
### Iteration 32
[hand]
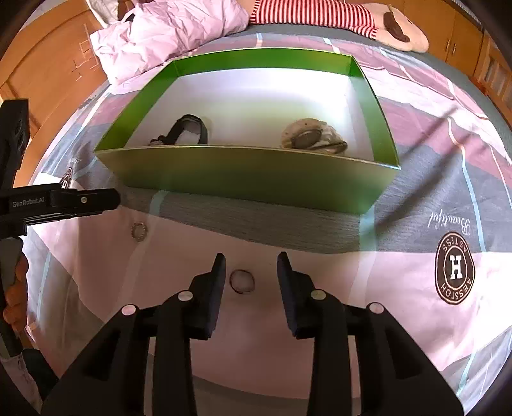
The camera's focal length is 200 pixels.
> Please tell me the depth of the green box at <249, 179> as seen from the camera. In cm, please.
15.1 cm
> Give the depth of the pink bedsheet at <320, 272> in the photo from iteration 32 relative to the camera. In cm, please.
14.7 cm
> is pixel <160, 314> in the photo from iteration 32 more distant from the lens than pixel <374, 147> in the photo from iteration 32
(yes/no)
no

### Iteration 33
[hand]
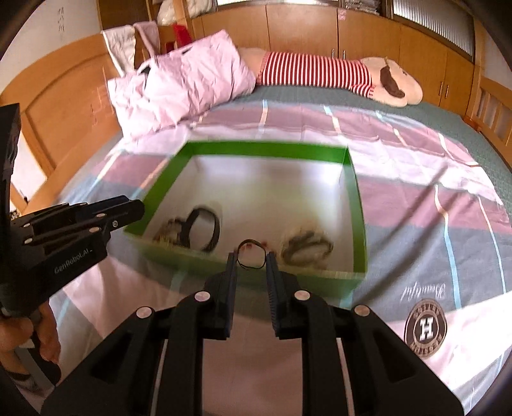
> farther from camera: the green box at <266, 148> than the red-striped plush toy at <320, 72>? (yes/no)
no
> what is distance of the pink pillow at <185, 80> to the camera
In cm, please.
53.2 cm
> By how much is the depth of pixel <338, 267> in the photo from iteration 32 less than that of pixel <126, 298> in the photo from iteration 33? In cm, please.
7.2 cm
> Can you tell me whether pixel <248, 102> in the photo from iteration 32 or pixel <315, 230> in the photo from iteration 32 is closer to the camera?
pixel <315, 230> in the photo from iteration 32
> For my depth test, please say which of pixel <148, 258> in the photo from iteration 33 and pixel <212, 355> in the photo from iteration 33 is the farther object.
pixel <148, 258> in the photo from iteration 33
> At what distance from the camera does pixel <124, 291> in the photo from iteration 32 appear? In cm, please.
15.6 cm
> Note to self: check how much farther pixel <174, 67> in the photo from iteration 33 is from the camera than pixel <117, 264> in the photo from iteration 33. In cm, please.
25.2 cm
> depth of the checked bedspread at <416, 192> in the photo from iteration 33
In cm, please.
28.5 cm
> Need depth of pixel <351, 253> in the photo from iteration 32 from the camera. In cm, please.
14.9 cm
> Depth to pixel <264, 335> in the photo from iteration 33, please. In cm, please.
18.3 cm
